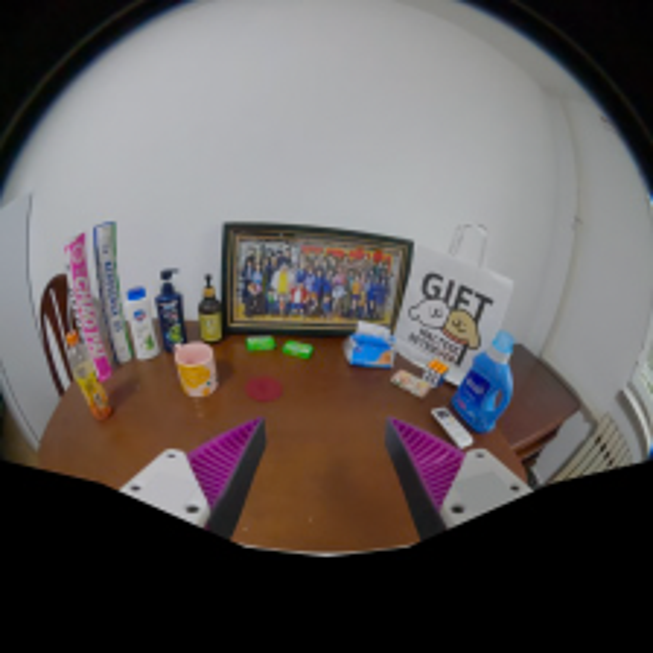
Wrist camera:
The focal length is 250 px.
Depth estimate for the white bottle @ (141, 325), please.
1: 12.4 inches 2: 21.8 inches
2
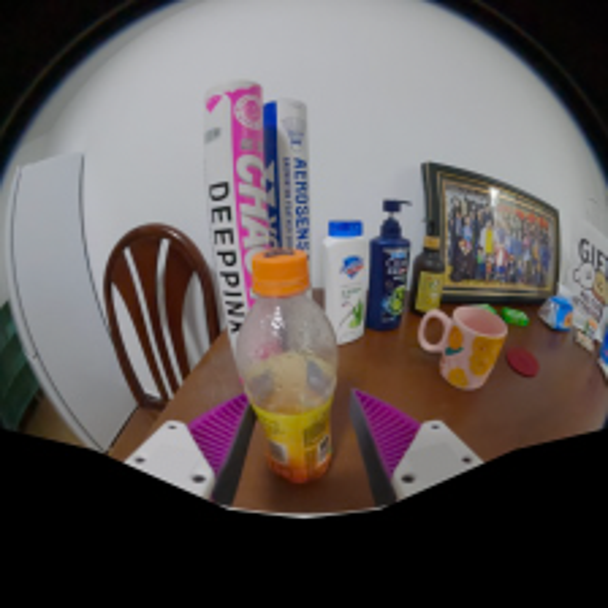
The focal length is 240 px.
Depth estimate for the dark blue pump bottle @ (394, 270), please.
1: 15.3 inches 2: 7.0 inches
1
